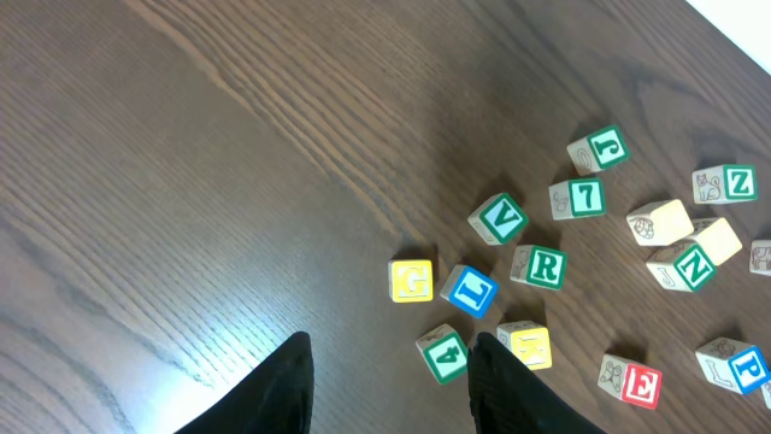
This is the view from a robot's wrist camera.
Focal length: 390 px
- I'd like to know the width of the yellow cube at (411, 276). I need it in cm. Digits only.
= 3.2
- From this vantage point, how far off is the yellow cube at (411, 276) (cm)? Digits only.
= 29.1
